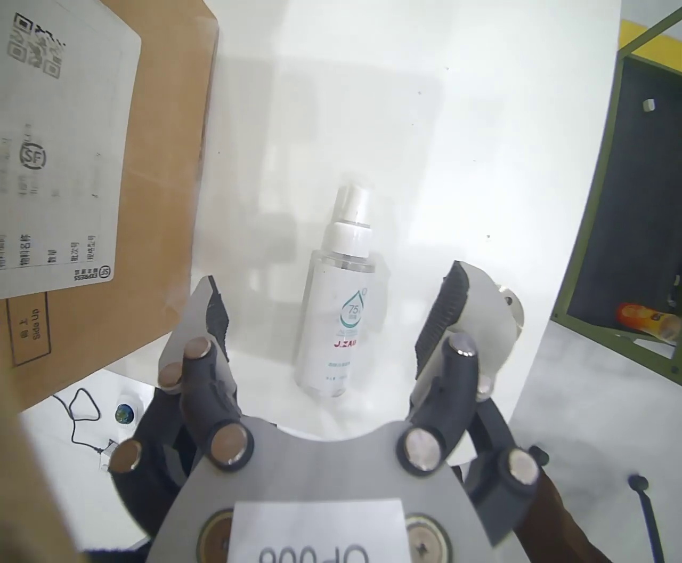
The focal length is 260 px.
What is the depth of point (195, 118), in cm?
17.8
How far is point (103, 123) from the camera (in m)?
0.116
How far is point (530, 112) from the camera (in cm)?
15.9
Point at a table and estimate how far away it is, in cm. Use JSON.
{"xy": [374, 106], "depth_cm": 17.2}
